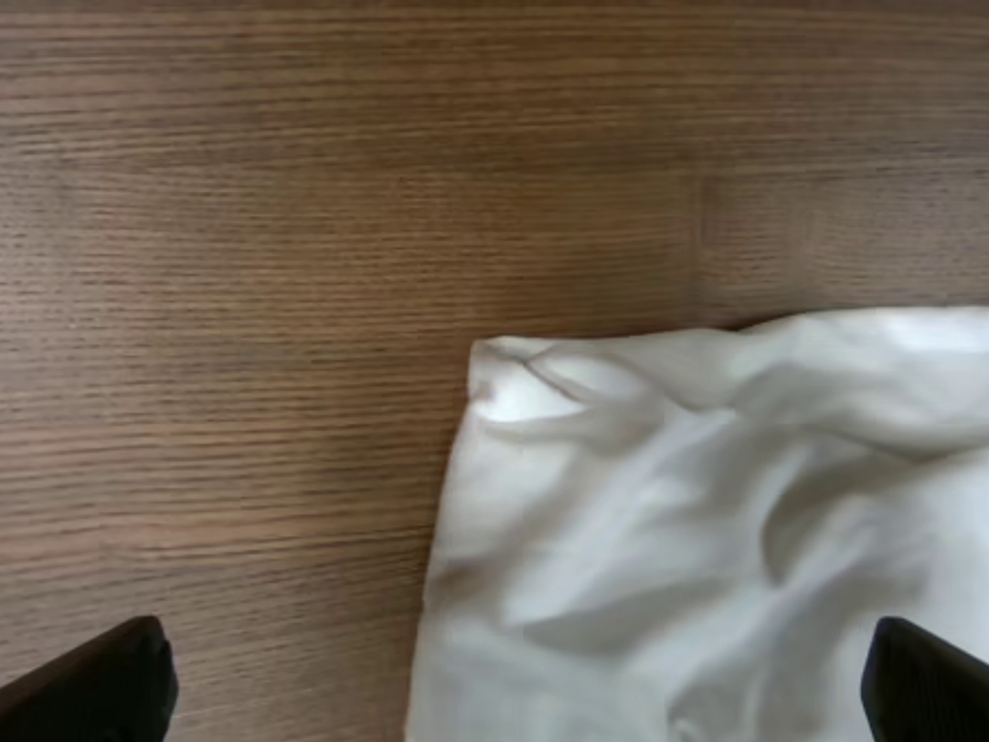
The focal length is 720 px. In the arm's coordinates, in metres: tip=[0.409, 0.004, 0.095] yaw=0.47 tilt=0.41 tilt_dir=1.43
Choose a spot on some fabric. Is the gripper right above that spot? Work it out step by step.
Fabric: at (731, 493)
Going straight down, the gripper lands at: (428, 472)
Gap right in the picture ≈ 0.093 m
Gap up in the picture ≈ -0.010 m
Picture right, in the arm's axes = (cos(yaw), sin(yaw)) = (cos(0.47), sin(0.47)) = (0.892, 0.453)
Picture up, in the arm's axes = (-sin(yaw), cos(yaw)) = (-0.453, 0.892)
Move = gap right × picture right + gap up × picture up = 0.093 × (0.892, 0.453) + (-0.010) × (-0.453, 0.892) = (0.087, 0.033) m
New position = tip + move = (0.409, 0.004) + (0.087, 0.033) = (0.496, 0.037) m
Length of the move = √(0.087² + 0.033²) = 0.093 m
Lined up (within 0.02 m)? 0.093 ≥ 0.02, so no
